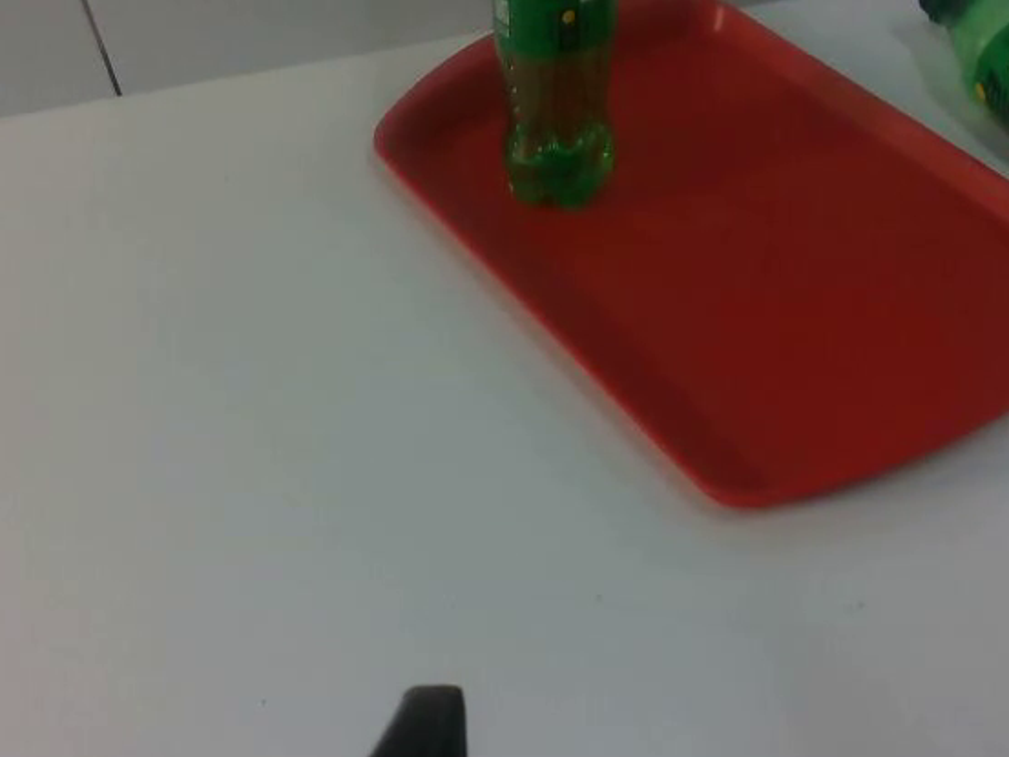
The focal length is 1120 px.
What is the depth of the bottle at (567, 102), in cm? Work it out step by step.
Real size ~ 5.0 cm
Edge pixels: (509, 102), (606, 102)
Size in pixels = 606 - 509 = 97 px
Depth = focal length * real size / size in pixels = 1120 * 5.0 / 97 = 57.7 cm
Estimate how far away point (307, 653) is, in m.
0.452
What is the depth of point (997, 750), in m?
0.411
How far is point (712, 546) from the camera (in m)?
0.473
